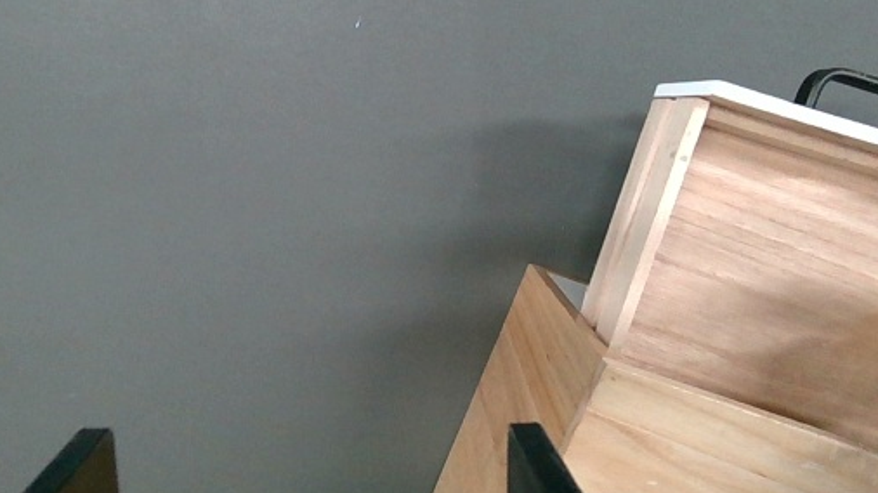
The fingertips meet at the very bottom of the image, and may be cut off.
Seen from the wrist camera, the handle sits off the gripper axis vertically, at 122 millimetres up.
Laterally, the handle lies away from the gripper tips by 324 millimetres to the right.
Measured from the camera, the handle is 411 millimetres away.
